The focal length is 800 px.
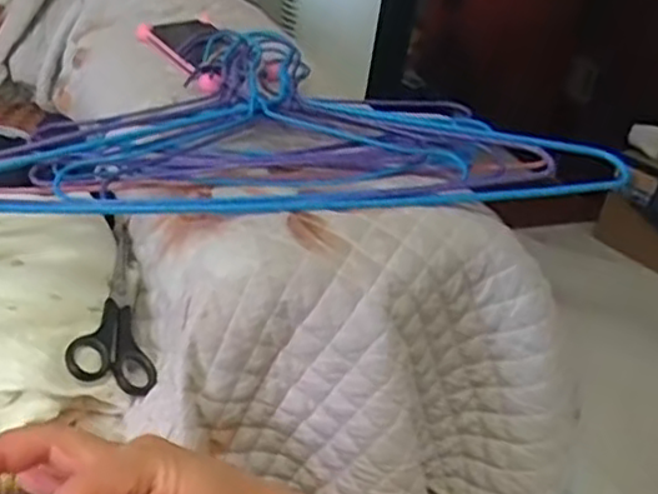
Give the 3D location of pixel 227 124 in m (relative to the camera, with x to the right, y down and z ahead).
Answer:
(-0.079, -0.095, 0.618)

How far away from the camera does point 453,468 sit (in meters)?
0.662

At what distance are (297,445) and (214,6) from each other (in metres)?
0.573

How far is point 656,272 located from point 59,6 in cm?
121.3

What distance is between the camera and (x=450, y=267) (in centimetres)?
55.3

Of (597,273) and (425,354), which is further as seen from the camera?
(597,273)

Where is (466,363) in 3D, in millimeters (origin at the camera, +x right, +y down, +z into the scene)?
(102, 87, 605)

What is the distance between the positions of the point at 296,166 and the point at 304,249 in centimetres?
10.5

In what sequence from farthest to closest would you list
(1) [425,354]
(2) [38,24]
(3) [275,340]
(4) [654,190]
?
(4) [654,190]
(2) [38,24]
(1) [425,354]
(3) [275,340]

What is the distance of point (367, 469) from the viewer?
53.4 cm

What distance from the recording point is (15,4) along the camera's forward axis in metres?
1.002

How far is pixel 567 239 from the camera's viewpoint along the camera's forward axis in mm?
1685

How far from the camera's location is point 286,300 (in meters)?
0.507

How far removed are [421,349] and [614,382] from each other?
0.811m

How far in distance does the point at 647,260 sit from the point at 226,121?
122.7 cm

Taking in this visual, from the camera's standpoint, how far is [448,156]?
59.6 cm

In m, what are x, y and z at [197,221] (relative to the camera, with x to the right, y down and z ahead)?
(-0.091, -0.017, 0.549)

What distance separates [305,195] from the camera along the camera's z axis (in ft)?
1.836

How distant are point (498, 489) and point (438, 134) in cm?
27.7

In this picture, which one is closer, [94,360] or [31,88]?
[94,360]

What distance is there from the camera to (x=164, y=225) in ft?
1.916

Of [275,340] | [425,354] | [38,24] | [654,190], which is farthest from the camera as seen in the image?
[654,190]

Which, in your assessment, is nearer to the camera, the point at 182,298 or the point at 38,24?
the point at 182,298
